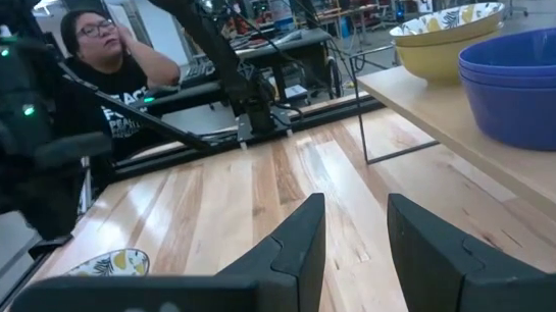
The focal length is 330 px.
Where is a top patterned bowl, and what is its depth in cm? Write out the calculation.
Location: (456, 28)
Opposite edges: (393, 38), (501, 15)
Span in pixels = √((501 − 393)² + (38 − 15)²) = 110 px
True span ≈ 10.6 cm
Distance from the camera = focal length × true span / span in pixels = 330 × 10.6 / 110 = 31.8 cm
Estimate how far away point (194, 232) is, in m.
0.488
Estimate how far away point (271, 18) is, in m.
1.656
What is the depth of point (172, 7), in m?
0.546
